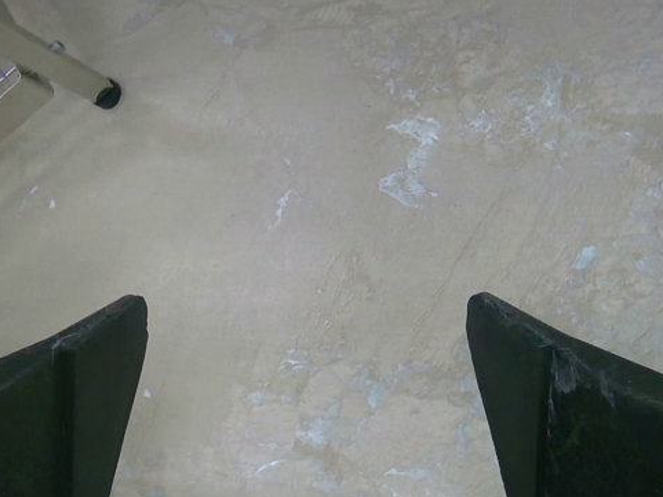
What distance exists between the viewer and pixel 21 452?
8.5cm

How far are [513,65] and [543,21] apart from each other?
0.032 m

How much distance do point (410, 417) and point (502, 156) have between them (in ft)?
0.554

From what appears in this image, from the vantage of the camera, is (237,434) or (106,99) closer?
(237,434)

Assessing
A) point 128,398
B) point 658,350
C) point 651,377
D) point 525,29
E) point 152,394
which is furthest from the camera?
point 152,394

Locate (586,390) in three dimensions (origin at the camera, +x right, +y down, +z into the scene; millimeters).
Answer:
(39, 22, 85)

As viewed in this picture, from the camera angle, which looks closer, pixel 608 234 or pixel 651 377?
pixel 651 377

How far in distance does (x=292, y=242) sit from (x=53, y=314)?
0.643 feet

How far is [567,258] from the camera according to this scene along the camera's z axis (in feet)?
1.044

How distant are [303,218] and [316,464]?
0.519 feet

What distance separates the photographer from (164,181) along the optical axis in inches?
15.20

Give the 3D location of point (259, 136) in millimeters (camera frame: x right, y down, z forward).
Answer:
(-50, -77, 372)

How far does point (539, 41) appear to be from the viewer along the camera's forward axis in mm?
334

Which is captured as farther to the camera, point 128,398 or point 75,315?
point 75,315

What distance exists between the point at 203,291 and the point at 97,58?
0.204 m

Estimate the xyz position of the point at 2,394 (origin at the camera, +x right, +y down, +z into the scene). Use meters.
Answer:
(-0.052, 0.023, 0.082)

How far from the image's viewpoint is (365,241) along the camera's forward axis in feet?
1.140

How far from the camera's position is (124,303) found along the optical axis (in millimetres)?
136

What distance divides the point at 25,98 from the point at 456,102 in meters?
0.281

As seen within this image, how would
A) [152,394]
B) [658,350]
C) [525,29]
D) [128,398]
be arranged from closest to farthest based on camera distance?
[128,398]
[658,350]
[525,29]
[152,394]

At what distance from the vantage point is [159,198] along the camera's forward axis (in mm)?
386

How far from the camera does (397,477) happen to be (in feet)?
1.080

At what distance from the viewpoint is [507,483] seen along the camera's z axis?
0.122 m
